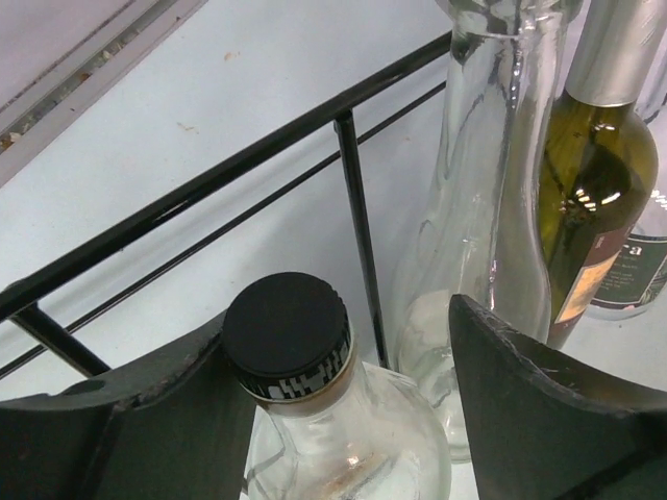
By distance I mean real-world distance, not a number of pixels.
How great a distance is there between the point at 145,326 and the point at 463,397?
22.0cm

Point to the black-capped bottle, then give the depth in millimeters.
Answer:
[288, 332], 96 millimeters

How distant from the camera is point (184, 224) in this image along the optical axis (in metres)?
0.297

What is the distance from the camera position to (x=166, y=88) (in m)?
0.299

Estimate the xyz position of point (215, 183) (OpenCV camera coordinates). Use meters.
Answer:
(-0.027, -0.015, 0.104)

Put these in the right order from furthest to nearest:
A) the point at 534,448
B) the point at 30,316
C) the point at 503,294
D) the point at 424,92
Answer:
the point at 424,92, the point at 503,294, the point at 30,316, the point at 534,448

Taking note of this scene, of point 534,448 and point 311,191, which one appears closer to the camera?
point 534,448

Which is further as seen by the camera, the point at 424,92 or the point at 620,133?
the point at 424,92

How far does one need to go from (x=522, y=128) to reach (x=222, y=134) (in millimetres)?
228

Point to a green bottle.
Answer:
(595,208)

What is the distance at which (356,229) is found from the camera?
0.488 feet

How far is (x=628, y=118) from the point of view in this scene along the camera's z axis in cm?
18.0

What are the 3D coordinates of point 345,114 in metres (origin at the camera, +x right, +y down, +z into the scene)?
(0.003, -0.036, 0.118)

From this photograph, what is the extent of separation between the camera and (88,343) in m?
0.274

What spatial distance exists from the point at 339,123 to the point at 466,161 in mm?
46

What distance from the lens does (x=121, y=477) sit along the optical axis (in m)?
0.063

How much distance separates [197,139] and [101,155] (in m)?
0.058

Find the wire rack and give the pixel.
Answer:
[177, 204]

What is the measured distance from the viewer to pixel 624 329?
429 millimetres

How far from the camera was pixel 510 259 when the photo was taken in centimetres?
16.2
